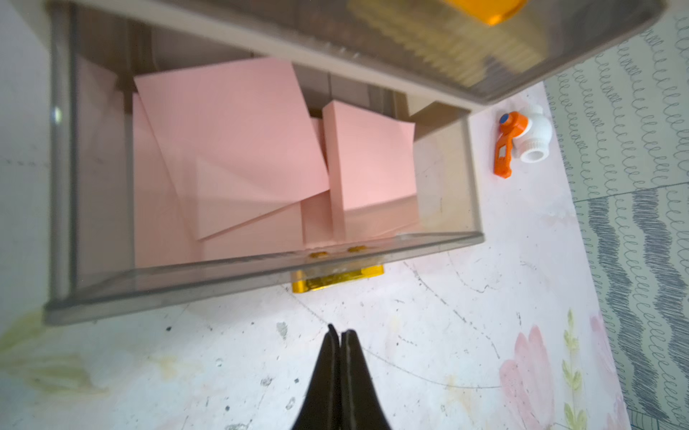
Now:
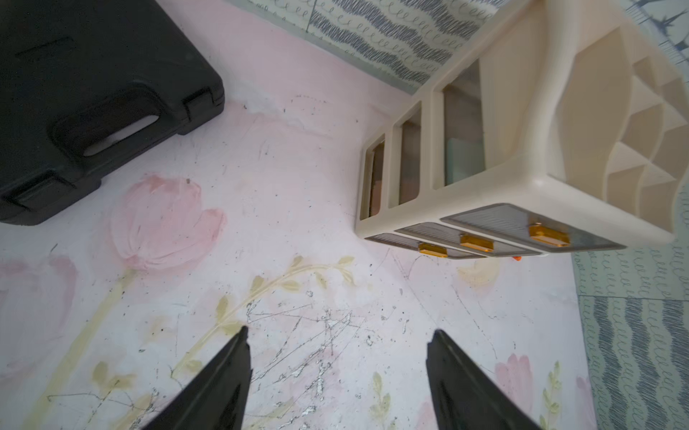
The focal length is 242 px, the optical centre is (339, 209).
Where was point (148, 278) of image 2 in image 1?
out of view
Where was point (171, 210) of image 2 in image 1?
out of view
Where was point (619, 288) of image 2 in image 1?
[623, 181]
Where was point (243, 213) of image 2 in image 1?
out of view
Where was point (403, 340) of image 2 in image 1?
out of view
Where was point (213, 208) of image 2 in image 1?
out of view
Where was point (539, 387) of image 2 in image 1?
[557, 363]
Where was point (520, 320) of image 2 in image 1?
[520, 274]
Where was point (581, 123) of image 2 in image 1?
out of view
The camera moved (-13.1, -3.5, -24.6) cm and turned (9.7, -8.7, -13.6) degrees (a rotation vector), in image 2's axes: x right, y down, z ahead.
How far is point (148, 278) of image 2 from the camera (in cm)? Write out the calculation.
In image 1: out of view, so can't triangulate
Estimated depth ~ 26.4 cm
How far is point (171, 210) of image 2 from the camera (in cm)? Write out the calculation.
In image 1: out of view, so can't triangulate
Estimated depth ~ 28.6 cm
